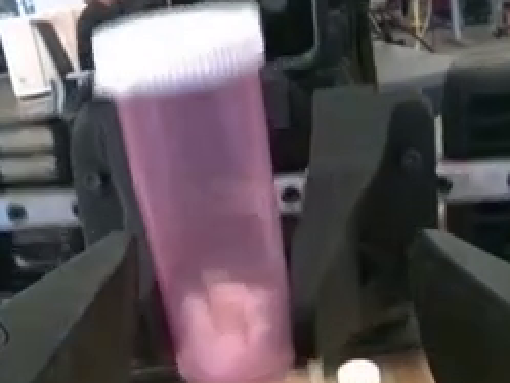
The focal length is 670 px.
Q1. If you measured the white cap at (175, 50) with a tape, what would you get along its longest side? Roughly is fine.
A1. 25 millimetres

